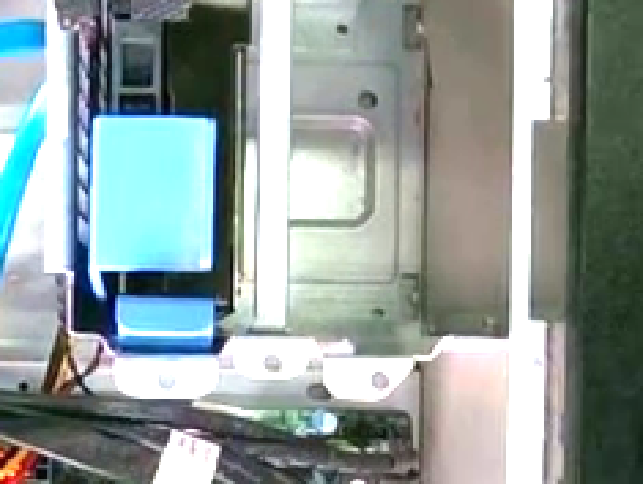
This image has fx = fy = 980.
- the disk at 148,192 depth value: 16.5 centimetres
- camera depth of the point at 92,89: 17.4 centimetres
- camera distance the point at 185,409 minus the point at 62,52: 6.7 centimetres
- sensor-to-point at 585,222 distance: 15.8 centimetres
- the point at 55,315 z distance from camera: 31.1 centimetres
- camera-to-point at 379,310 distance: 32.3 centimetres
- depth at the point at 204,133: 16.6 centimetres
